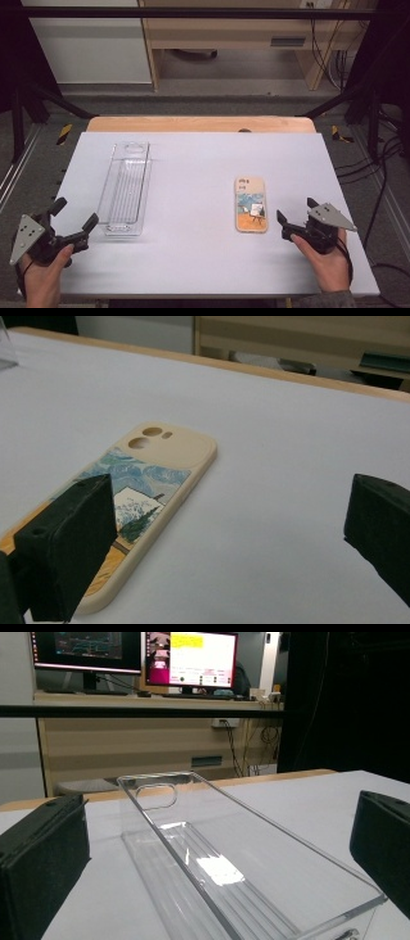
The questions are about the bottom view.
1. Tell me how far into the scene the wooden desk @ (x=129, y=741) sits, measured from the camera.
Approximately 4.9 feet
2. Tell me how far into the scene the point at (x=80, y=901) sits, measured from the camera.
Approximately 0.8 feet
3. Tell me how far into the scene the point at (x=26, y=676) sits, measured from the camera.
Approximately 3.7 feet
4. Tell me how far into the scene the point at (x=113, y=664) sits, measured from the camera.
Approximately 5.5 feet
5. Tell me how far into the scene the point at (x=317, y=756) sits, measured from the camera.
Approximately 5.4 feet
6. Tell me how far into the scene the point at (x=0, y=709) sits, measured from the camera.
Approximately 2.9 feet
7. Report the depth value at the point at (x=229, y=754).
Approximately 6.0 feet
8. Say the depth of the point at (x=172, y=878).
Approximately 0.7 feet
